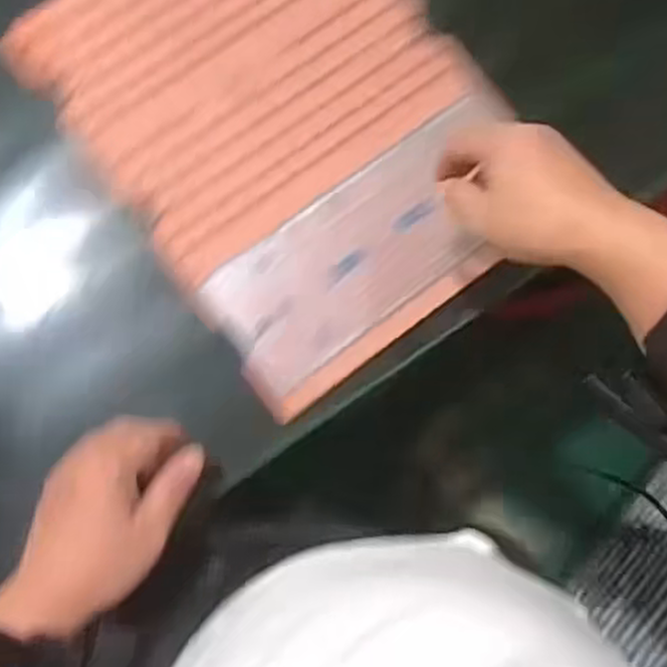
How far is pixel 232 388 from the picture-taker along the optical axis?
0.59 meters

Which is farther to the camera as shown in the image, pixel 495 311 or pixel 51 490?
pixel 495 311

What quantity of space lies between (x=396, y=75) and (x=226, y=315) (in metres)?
0.24

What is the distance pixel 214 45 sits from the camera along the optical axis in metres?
0.62

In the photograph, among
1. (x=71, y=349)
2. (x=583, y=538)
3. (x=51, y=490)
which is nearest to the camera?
(x=51, y=490)

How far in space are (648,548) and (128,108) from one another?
0.93m

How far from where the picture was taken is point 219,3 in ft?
2.03

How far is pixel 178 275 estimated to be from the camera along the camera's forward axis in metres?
0.59

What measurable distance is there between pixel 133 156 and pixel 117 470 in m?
0.27

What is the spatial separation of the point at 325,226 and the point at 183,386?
0.17 m

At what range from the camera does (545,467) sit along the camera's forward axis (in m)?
1.25

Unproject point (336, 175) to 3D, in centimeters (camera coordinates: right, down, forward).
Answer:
(0.1, -12.5, 61.7)

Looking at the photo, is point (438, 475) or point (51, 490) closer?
point (51, 490)

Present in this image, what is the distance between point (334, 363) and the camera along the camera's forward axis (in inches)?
23.71

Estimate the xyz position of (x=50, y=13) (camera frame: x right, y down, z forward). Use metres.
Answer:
(-0.226, -0.256, 0.602)

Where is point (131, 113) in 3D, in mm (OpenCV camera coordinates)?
(-160, -174, 600)

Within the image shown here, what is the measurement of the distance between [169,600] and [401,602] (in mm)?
186

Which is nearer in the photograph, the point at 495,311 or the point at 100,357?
the point at 100,357

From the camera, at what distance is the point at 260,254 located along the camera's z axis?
1.968 feet

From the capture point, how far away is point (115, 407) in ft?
1.88

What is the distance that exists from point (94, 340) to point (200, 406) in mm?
94

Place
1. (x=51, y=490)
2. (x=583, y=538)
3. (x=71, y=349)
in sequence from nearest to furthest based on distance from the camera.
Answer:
1. (x=51, y=490)
2. (x=71, y=349)
3. (x=583, y=538)

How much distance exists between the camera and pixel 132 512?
1.422 ft
